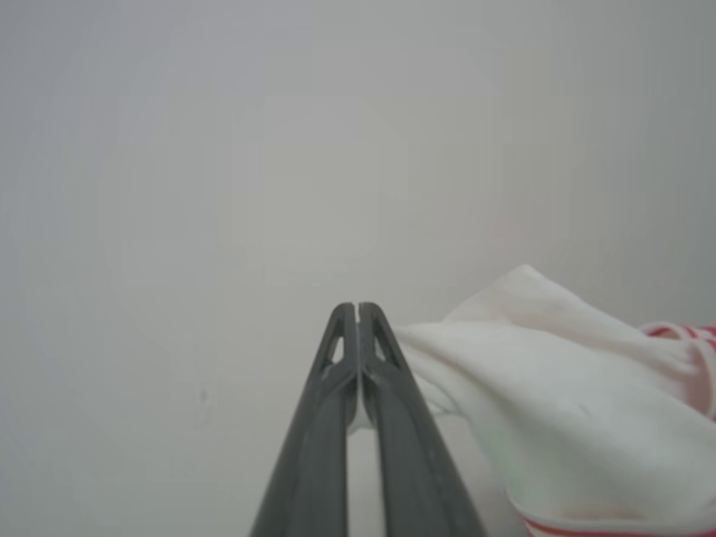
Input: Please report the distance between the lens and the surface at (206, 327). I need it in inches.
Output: 14.9 inches
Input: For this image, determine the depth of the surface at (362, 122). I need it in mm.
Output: 394 millimetres
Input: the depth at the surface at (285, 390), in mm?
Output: 374 millimetres
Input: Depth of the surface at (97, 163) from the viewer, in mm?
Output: 365 millimetres
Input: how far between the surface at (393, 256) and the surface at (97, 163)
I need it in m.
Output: 0.317 metres
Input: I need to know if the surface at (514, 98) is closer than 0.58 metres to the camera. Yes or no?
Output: Yes
